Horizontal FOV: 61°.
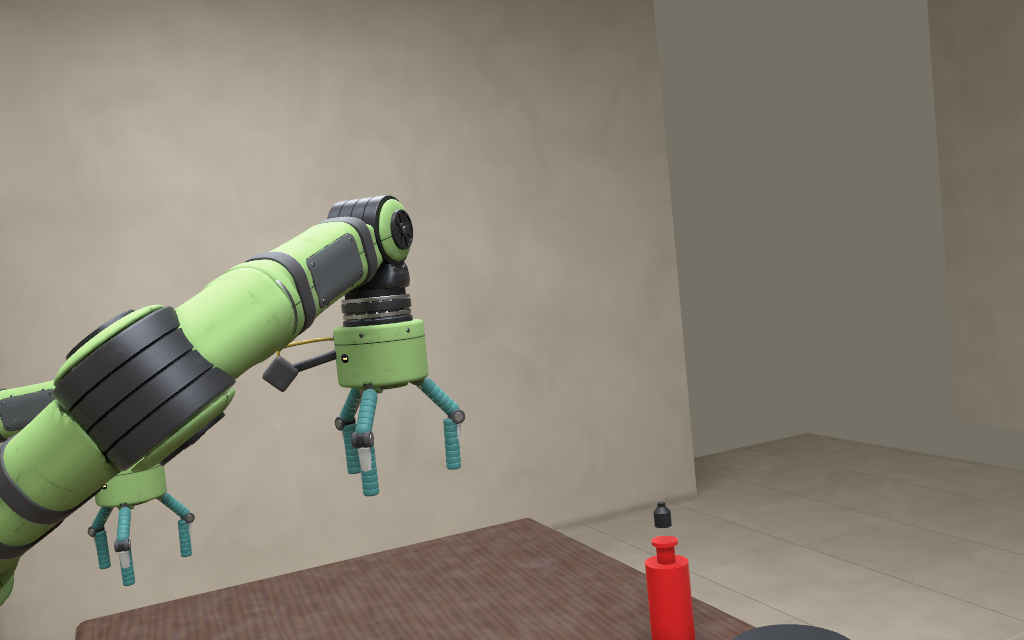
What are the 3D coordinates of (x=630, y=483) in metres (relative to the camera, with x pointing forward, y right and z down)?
(5.022, 0.684, 0.944)

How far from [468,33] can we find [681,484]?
283.9cm

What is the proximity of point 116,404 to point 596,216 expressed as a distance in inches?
176.68

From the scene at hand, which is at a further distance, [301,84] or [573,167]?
[573,167]

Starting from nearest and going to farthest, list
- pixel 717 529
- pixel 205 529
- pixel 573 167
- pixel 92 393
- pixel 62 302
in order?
1. pixel 92 393
2. pixel 62 302
3. pixel 205 529
4. pixel 717 529
5. pixel 573 167

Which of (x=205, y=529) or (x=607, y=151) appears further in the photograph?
(x=607, y=151)

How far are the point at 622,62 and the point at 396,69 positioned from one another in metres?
1.359

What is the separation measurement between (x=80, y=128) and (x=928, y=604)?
13.214 ft

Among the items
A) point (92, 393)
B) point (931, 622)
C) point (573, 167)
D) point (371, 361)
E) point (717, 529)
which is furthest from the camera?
point (573, 167)

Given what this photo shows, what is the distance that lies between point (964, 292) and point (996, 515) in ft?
8.245

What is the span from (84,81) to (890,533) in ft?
14.015

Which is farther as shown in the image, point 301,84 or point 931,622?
point 301,84

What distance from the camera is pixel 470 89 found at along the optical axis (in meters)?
4.580

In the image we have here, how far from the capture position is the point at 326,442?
427.2 cm

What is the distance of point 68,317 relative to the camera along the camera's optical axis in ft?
12.429

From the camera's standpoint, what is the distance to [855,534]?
167.64 inches

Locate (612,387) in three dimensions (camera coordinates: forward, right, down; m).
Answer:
(4.965, 0.574, 0.385)

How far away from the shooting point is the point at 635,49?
16.445ft

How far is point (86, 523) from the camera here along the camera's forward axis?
150.59 inches

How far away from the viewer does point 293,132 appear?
4.192 metres

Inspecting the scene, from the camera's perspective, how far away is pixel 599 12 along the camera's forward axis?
4909 millimetres

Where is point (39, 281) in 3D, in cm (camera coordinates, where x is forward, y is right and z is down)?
(374.0, -203.1, -16.6)

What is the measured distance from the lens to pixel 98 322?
3.839 metres
